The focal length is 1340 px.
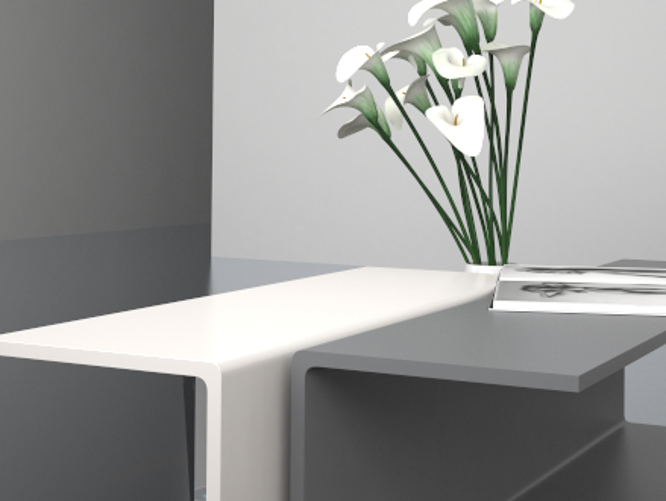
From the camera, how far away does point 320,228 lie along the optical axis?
19.0ft

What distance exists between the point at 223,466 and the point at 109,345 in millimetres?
184

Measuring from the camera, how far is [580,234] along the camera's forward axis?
523 cm

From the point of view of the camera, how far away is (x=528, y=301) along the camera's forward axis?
1.72 metres

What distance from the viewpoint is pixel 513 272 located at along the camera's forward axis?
2.03 metres

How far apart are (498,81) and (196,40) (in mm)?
3386

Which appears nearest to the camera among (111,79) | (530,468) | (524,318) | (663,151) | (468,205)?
(524,318)

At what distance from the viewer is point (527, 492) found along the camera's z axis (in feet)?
6.55

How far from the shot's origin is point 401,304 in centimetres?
176

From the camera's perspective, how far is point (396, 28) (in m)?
5.55

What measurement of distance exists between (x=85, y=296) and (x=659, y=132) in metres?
2.22

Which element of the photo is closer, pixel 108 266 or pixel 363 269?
pixel 363 269

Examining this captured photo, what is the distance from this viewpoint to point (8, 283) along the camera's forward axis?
4.87 meters

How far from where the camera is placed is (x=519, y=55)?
2333 mm

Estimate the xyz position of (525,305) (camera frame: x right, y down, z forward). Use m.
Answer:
(0.24, 0.07, 1.70)

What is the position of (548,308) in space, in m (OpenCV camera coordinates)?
(0.27, 0.07, 1.69)

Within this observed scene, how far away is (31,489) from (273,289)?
492mm

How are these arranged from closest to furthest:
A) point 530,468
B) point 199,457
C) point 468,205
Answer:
point 199,457 → point 530,468 → point 468,205

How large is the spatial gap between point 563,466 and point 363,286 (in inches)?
18.3

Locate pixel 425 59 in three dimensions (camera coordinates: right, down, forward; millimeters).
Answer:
(163, -335, 2333)

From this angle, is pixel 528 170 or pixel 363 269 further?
pixel 528 170

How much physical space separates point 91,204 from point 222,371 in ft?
20.8

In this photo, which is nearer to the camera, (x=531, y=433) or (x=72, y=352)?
(x=72, y=352)
